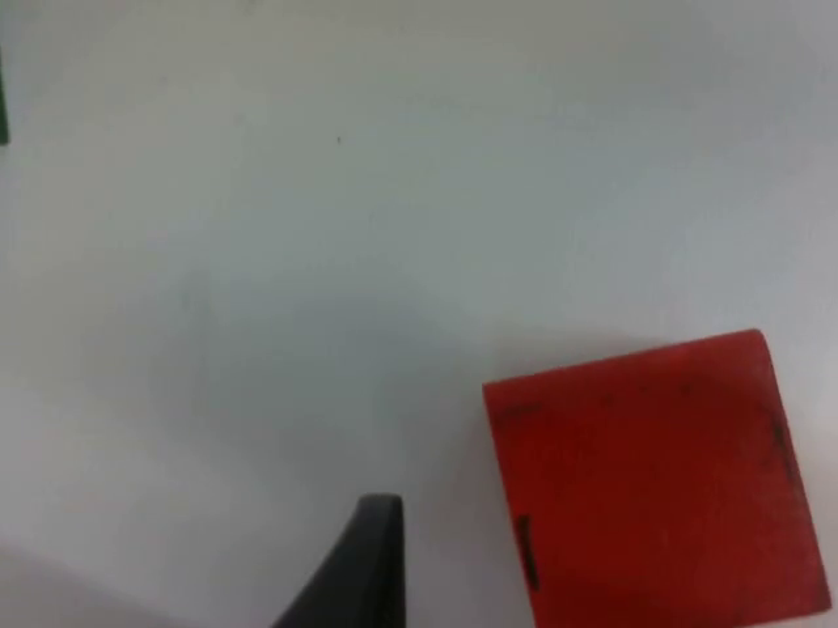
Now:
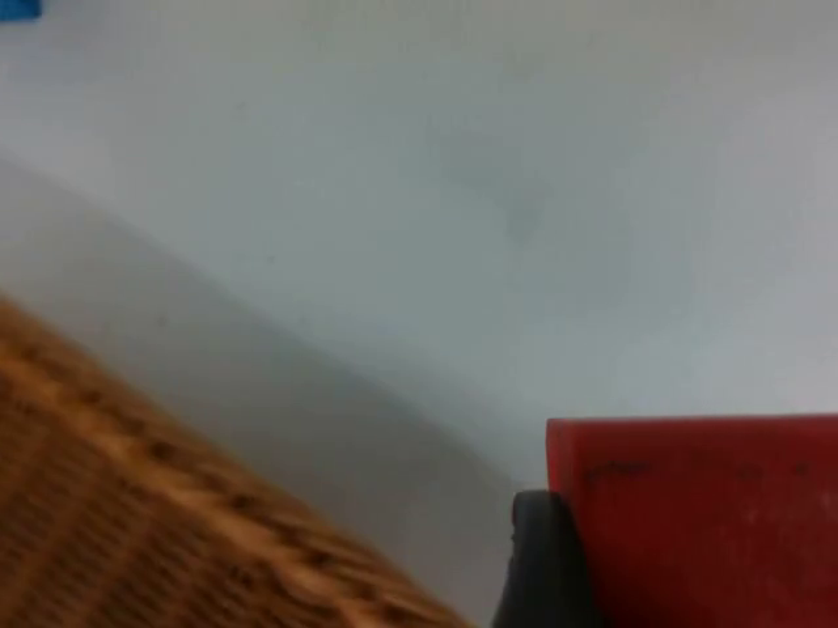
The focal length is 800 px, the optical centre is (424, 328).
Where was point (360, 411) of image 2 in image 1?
[29, 598]
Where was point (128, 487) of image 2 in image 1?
out of view
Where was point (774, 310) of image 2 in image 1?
[545, 334]
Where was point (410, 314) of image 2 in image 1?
[67, 449]
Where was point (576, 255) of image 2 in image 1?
[269, 316]
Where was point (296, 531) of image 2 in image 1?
out of view
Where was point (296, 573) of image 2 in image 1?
out of view
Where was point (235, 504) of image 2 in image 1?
out of view
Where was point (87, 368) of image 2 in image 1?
out of view
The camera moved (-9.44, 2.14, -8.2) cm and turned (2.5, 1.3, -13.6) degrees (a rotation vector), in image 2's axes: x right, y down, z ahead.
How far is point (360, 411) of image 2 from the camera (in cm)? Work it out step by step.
Same point in image 1: (29, 598)
Lens distortion: small
Without the rotation = (29, 598) rotated by (-2.5, -1.3, 13.6) degrees = (-57, 535)
Parallax in x = -57 - 360 = -417 px
Pixels from centre = -57 - 424 = -481 px
Depth = (focal length * move right - pixels from centre * move ahead) / parallax = (800 * (-9.44) - (-481) * (-8.2)) / (-417) = (-7552 - 3944.2) / (-417) = -11496.2 / (-417) = 27.6 cm
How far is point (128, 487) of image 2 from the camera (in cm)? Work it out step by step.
Same point in image 1: out of view, so can't triangulate
Depth ≈ 27.0 cm
